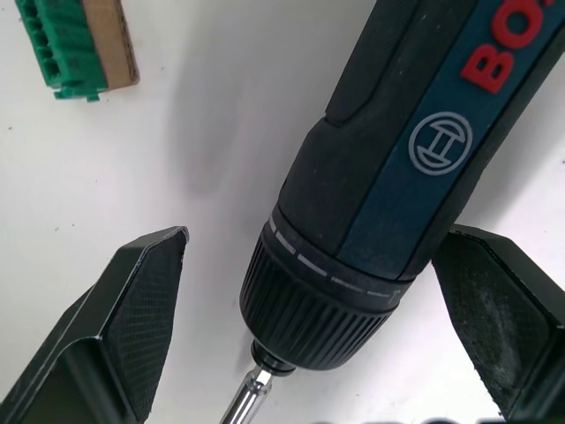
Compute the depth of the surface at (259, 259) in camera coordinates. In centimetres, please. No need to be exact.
9

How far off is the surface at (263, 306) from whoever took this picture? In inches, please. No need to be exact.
4

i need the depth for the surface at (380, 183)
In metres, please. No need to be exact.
0.07

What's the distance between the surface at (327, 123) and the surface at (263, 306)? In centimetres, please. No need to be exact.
5

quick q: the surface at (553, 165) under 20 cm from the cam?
Yes.

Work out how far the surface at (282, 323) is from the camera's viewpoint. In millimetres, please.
89

